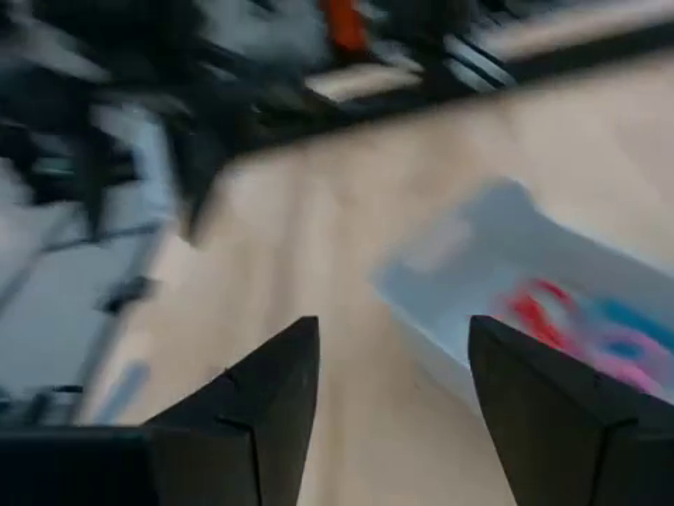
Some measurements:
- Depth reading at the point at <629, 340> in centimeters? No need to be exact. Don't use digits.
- twenty-seven centimetres
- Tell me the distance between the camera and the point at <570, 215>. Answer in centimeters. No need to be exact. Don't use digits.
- thirty-nine centimetres
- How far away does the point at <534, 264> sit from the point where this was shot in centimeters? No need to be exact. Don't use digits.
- thirty-five centimetres
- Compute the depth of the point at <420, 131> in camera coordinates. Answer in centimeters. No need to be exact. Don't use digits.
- fifty-five centimetres
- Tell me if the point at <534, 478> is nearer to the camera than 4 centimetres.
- no
